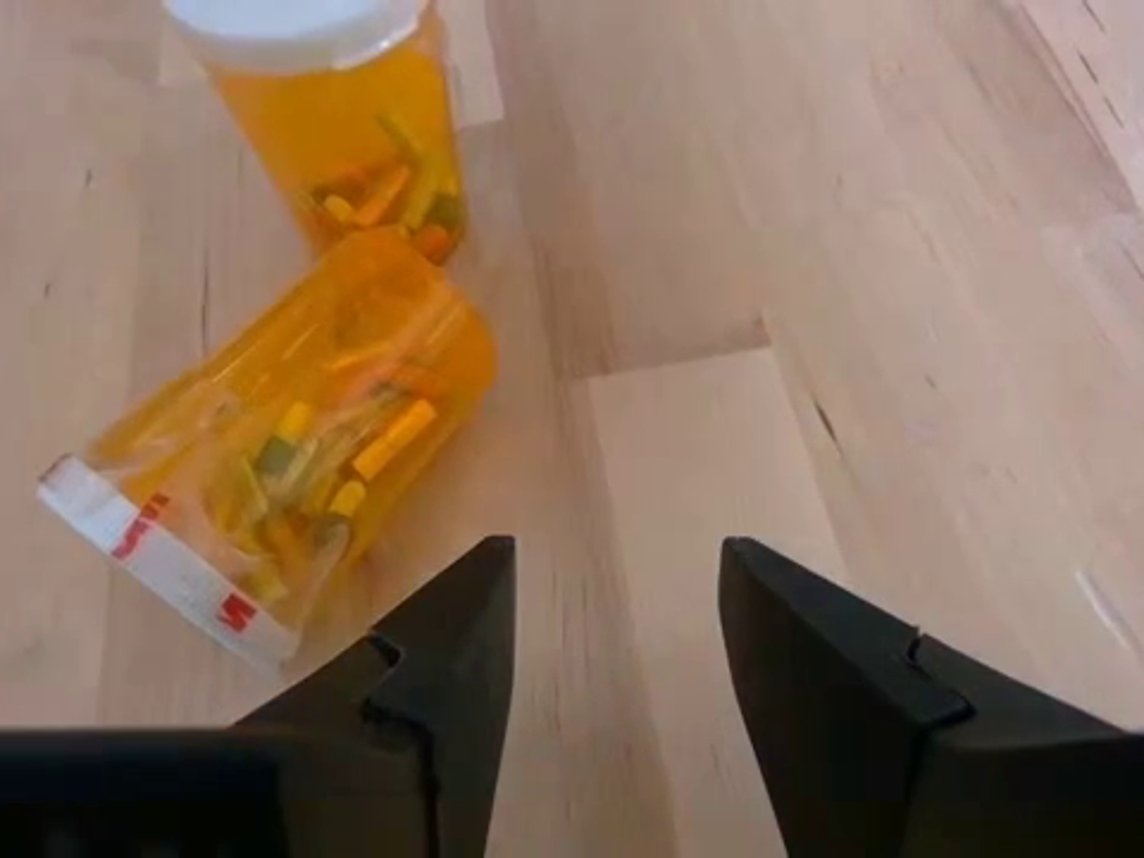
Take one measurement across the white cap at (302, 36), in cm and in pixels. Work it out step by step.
Real span ≈ 3.4 cm
Edges: (187, 36), (406, 36)
Span in pixels = 406 - 187 = 219 px
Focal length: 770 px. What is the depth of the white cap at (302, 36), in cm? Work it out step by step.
Depth = focal length × real span / span in pixels = 770 × 3.4 / 219 = 12.0 cm
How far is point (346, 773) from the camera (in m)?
0.041
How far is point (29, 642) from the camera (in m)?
0.137
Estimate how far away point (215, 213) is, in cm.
18.2
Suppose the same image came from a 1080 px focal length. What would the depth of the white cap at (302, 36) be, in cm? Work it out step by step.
Depth = focal length × real span / span in pixels = 1080 × 3.4 / 219 = 16.8 cm
